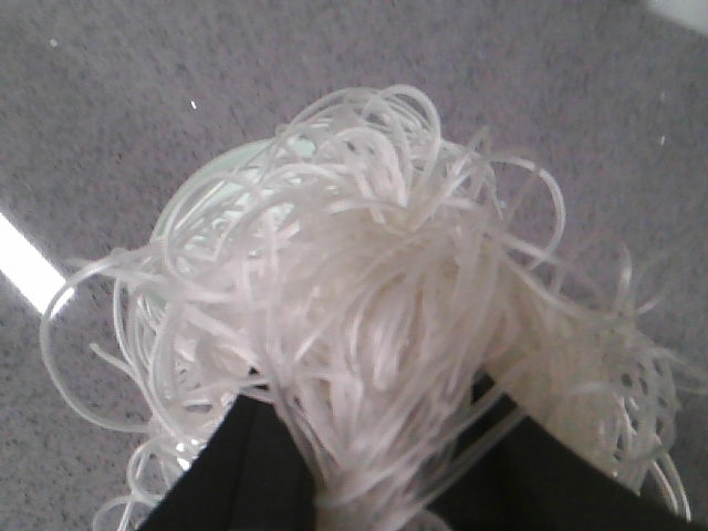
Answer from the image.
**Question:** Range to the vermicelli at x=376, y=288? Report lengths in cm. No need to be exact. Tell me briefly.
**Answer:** Depth: 10 cm.

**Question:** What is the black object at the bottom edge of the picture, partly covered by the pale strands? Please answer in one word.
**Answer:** Gripper

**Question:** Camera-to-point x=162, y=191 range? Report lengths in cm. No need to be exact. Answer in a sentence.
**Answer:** The depth is 45 cm.

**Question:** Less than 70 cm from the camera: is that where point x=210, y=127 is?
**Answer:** yes

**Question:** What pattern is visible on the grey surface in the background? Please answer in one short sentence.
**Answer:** The grey surface is speckled with small light and dark flecks.

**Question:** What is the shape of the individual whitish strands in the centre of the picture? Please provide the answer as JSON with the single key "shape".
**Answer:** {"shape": "long, thin and curly"}

